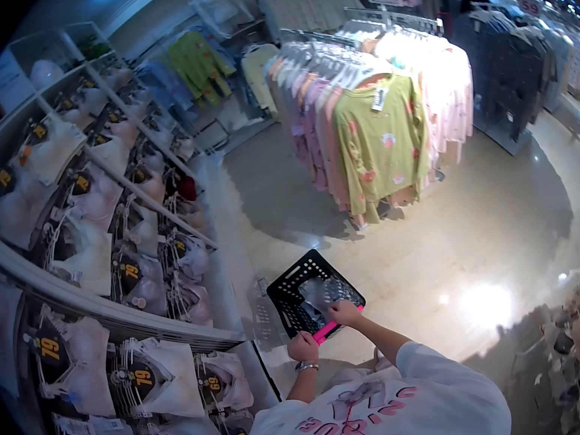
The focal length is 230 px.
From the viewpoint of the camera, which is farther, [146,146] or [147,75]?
[147,75]

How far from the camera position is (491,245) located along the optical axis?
112.7 centimetres

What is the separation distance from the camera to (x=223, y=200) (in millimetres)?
2096

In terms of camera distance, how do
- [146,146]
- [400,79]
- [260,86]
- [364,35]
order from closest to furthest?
1. [400,79]
2. [364,35]
3. [146,146]
4. [260,86]

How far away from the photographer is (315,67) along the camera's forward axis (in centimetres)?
85.3

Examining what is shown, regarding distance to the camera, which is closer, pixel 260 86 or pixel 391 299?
pixel 391 299

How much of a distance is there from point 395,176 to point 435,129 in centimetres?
33.4

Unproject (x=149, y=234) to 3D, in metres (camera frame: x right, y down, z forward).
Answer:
(-0.674, 0.073, 0.956)

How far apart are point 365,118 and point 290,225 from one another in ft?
4.047

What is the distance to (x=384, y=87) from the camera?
0.704m

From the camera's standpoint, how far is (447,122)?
925 mm

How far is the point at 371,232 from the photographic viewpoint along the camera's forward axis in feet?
5.266

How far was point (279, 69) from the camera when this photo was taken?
1.028 metres

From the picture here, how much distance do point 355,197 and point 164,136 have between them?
4.833 ft

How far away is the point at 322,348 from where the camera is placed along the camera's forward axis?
1.345m

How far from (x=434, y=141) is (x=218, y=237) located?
1503 millimetres

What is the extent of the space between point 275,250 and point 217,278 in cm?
69.0

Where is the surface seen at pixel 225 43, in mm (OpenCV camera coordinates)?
(-690, -1730, 1762)

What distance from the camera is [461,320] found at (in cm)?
108.9

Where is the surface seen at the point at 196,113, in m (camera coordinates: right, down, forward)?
(-1.029, -1.126, 2.186)

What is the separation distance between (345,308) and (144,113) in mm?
1809

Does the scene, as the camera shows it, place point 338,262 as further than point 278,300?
Yes

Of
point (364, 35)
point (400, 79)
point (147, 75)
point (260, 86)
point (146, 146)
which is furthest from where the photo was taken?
point (260, 86)
